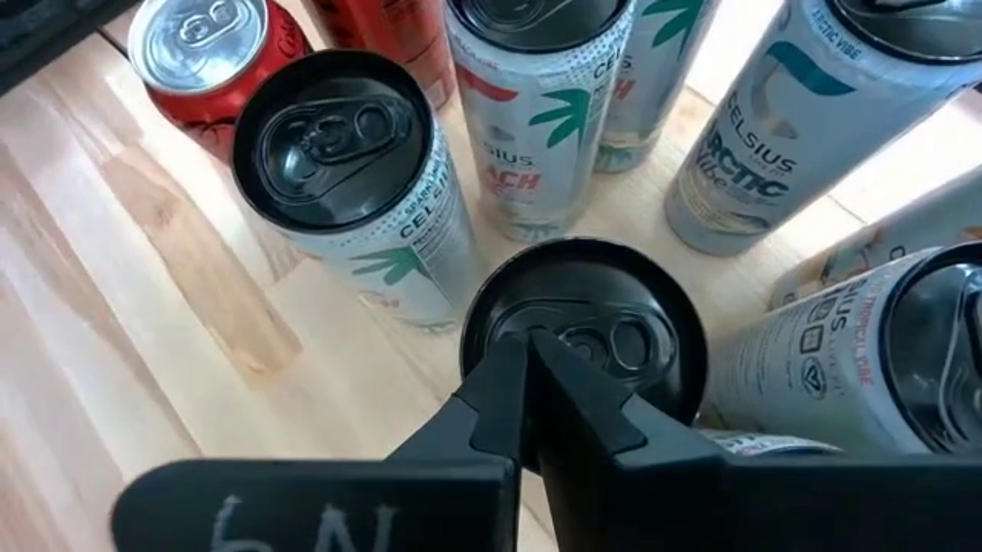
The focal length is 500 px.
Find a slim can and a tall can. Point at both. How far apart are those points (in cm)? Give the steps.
Slim can: pixel (342, 166), depth ≈ 12.7 cm
Tall can: pixel (861, 62), depth ≈ 12.8 cm
Gap in the image plane ≈ 13.7 cm
Depth gap = 12.8 − 12.7 = 0.1 cm
Total distance = √(gap in the image plane² + depth gap²) = √(13.7² + 0.1²) = 13.7 cm
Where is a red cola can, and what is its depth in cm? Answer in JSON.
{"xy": [209, 45], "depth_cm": 18.0}
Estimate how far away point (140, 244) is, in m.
0.349
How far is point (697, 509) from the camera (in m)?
0.039
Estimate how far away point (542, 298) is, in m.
0.121
